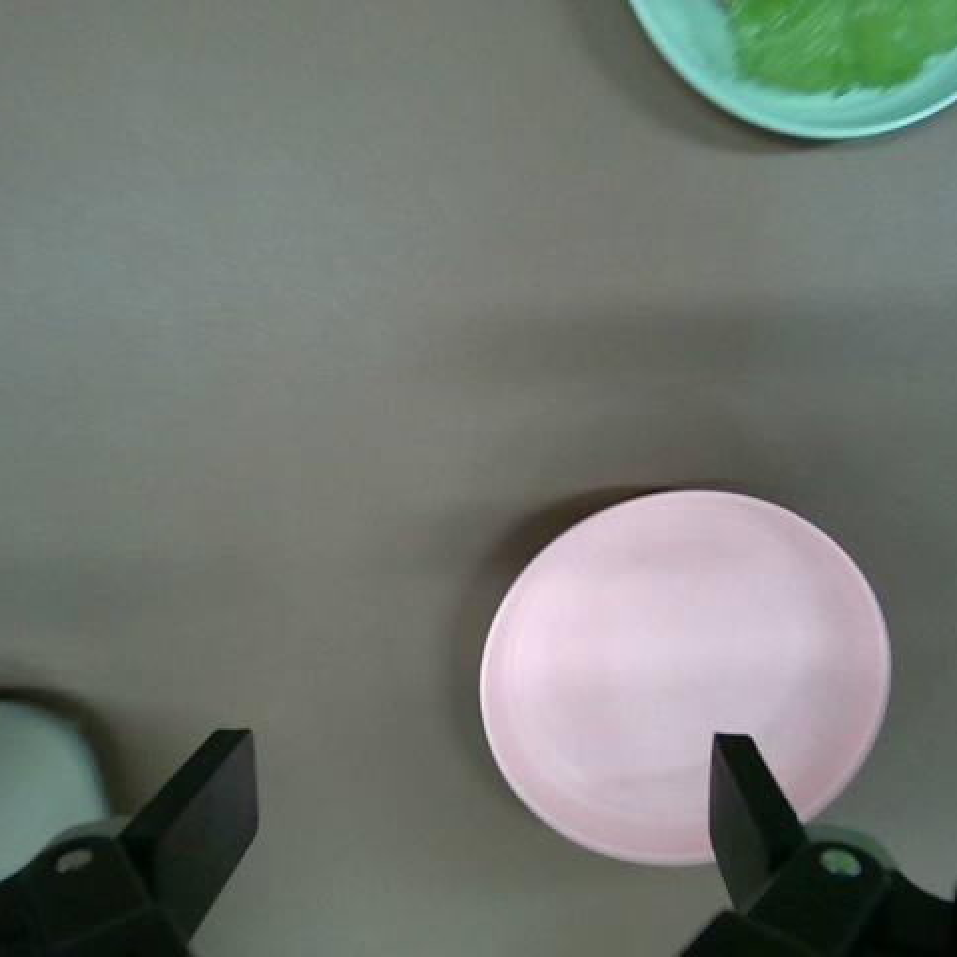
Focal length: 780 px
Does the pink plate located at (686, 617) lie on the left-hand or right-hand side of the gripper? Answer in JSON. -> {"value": "right"}
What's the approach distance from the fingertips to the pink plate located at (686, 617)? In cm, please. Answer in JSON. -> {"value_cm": 22.6}
